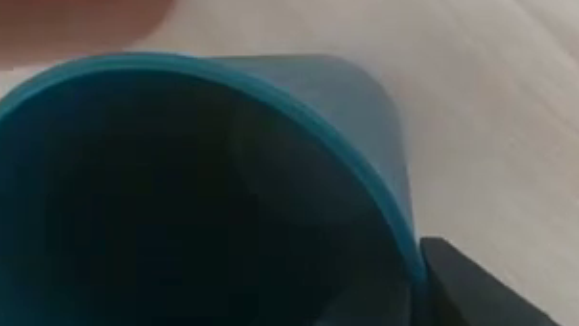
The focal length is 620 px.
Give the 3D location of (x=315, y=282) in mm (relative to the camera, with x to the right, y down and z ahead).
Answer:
(7, 32, 167)

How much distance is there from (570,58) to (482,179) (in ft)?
0.154

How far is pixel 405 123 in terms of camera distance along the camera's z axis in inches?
8.10

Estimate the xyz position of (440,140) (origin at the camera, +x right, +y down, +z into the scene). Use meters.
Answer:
(0.050, -0.007, 0.204)

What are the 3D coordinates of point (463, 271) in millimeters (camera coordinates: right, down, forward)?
(25, 16, 87)

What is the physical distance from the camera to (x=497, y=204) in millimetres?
200

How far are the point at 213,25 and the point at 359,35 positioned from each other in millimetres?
52

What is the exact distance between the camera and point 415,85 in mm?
204

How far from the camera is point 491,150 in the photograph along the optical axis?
198 millimetres

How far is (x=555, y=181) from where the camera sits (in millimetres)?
193

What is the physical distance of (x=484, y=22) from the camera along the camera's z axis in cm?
19.5

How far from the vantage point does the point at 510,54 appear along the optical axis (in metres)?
0.193

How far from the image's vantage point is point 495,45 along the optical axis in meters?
0.194

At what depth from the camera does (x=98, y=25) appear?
0.629 ft
